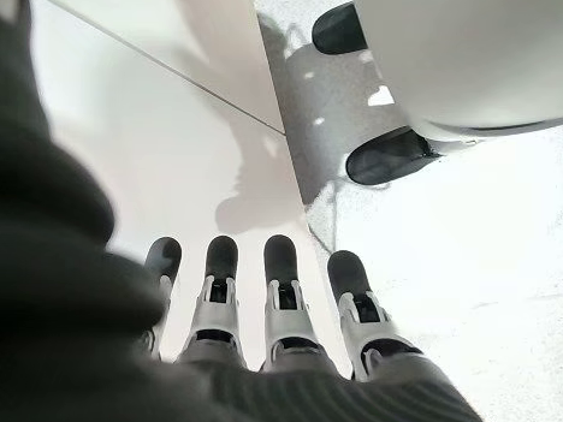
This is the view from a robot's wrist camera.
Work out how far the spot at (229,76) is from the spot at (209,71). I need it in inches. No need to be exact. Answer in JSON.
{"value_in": 2}
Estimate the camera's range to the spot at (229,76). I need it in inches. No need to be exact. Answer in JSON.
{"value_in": 15}
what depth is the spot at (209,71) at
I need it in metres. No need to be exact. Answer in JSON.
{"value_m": 0.34}
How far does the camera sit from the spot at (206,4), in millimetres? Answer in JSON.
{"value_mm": 374}
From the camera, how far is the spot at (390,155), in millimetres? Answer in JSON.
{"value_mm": 527}
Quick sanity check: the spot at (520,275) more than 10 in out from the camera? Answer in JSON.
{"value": true}
